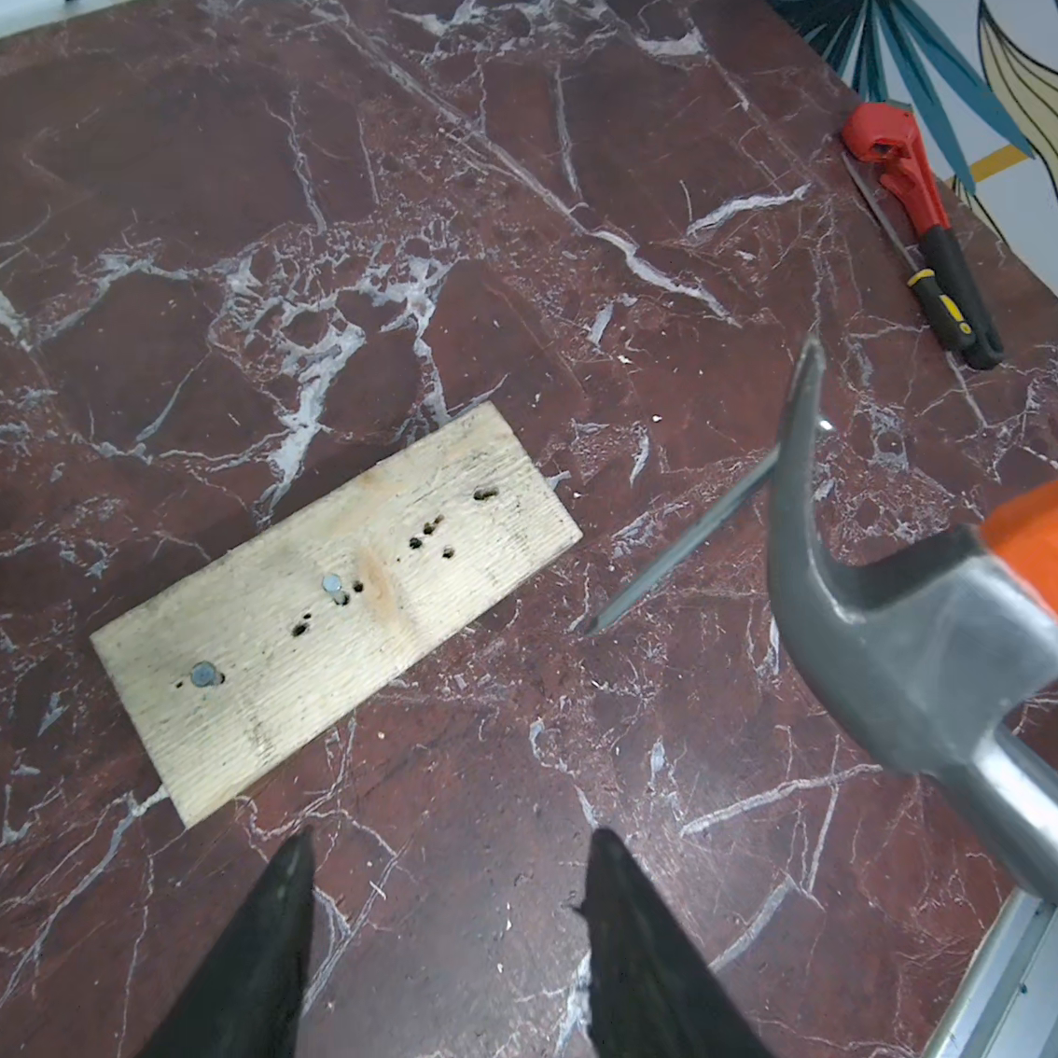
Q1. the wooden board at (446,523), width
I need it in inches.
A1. 3.1in

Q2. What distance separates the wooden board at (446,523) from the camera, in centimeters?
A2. 28.9cm

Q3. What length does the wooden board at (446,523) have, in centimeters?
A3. 19.8cm

